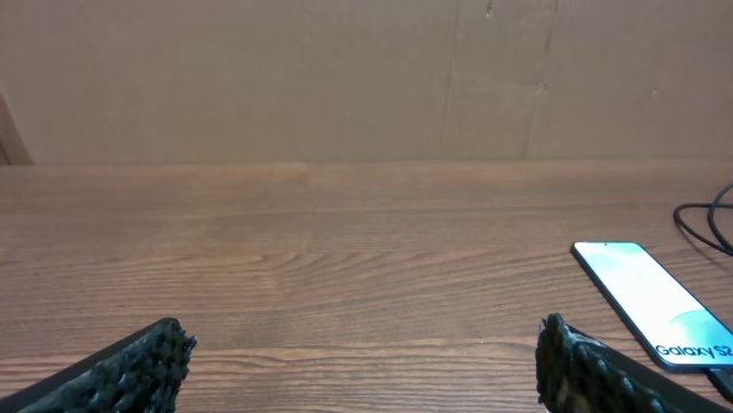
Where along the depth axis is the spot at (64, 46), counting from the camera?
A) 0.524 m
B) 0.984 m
A) 0.524 m

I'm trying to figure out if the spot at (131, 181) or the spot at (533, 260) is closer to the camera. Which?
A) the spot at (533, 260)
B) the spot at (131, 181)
A) the spot at (533, 260)

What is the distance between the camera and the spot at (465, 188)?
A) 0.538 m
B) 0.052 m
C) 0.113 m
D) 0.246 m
A) 0.538 m

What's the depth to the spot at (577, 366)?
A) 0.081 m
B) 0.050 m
A) 0.081 m

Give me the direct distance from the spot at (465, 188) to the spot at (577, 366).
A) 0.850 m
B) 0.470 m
B) 0.470 m

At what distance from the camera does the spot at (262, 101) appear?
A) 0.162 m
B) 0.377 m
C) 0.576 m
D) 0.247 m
C) 0.576 m

